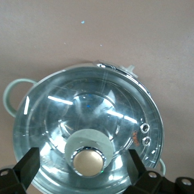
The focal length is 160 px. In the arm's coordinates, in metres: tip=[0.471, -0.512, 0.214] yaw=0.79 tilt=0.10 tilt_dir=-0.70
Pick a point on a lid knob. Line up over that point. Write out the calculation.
Lid knob: pixel (88, 160)
Spot straight below the gripper: (85, 140)
Gap right in the image ~ 0.005 m
Gap up in the image ~ -0.021 m
Image right, in the arm's axes = (cos(yaw), sin(yaw)) = (cos(0.79), sin(0.79)) = (0.704, 0.710)
Image up, in the arm's axes = (-sin(yaw), cos(yaw)) = (-0.710, 0.704)
Move = gap right * image right + gap up * image up = 0.005 * (0.704, 0.710) + (-0.021) * (-0.710, 0.704) = (0.018, -0.011) m
Goal = tip + move = (0.471, -0.512) + (0.018, -0.011) = (0.489, -0.523) m
Distance to move = sqrt(0.018**2 + (-0.011)**2) = 0.021 m
Lined up before moving (within 0.02 m)? 0.021 >= 0.02, so no
